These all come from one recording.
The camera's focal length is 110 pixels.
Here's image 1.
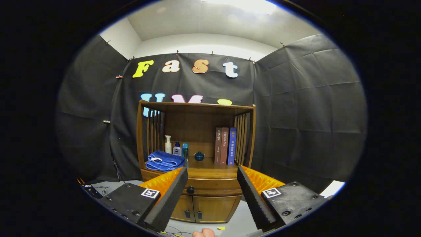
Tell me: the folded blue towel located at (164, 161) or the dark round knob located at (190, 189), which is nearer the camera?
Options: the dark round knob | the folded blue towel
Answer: the dark round knob
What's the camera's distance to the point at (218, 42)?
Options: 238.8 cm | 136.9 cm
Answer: 136.9 cm
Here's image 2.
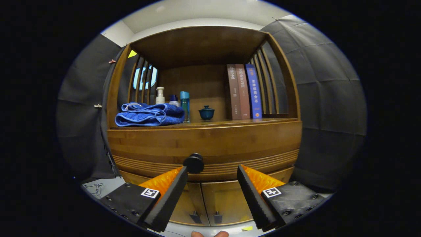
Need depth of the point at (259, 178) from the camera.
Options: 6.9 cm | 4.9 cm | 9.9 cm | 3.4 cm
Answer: 9.9 cm
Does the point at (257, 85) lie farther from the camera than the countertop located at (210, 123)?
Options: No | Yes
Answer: Yes
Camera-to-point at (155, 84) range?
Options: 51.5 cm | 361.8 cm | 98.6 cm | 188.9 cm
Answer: 51.5 cm
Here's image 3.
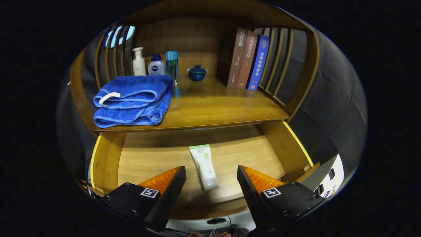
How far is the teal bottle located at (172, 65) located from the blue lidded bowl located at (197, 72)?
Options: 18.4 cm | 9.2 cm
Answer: 9.2 cm
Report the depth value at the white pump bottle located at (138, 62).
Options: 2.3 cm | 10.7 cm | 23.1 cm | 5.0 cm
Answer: 23.1 cm
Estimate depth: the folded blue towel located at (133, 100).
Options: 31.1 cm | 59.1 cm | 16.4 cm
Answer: 16.4 cm
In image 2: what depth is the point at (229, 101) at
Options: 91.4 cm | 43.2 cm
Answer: 43.2 cm
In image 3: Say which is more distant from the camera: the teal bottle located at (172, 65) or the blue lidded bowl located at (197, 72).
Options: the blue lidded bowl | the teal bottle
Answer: the blue lidded bowl
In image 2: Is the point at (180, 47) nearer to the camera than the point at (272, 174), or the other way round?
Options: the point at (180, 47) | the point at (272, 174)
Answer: the point at (272, 174)
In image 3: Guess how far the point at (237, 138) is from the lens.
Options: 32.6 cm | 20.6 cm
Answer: 32.6 cm
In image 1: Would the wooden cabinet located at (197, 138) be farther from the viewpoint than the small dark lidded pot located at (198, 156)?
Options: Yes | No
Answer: Yes
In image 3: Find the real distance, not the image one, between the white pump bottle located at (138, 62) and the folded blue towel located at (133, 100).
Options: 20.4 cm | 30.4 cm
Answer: 20.4 cm
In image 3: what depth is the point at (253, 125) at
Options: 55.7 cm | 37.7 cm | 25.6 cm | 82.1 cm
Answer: 37.7 cm
